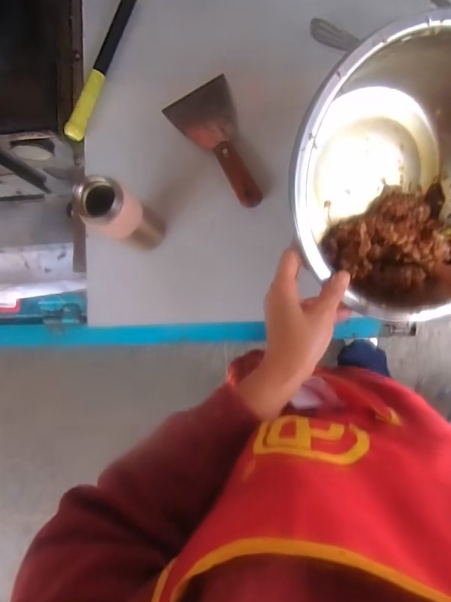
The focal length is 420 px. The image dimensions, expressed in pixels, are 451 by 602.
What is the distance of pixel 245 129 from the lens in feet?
1.819

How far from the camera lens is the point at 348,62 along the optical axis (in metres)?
0.342

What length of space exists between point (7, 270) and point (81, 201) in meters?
0.571

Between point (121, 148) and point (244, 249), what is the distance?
0.700 feet

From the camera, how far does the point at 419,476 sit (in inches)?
10.27

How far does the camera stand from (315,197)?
1.594 feet

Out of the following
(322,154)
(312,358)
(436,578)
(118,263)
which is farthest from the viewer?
(118,263)

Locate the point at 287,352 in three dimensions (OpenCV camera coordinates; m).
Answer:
(0.052, 0.044, 0.353)

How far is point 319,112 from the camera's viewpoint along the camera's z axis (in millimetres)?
351

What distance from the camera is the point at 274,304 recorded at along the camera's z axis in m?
0.370

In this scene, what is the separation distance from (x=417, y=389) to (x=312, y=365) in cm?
103.4

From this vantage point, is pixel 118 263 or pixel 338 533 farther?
pixel 118 263

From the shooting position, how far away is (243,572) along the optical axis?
18.8 cm

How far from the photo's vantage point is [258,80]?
0.560 metres

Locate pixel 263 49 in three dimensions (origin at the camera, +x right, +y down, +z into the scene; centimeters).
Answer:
(5.1, -33.7, 56.3)

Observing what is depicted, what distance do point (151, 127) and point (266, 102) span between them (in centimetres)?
15.7

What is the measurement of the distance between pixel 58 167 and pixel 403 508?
69.5 cm

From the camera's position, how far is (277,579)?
0.611ft

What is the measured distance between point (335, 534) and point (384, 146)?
0.425 metres

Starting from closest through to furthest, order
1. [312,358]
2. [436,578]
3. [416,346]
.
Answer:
[436,578] < [312,358] < [416,346]

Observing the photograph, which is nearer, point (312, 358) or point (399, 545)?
point (399, 545)

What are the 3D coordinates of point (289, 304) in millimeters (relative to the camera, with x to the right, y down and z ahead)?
(56, 3, 365)

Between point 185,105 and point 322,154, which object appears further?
point 185,105
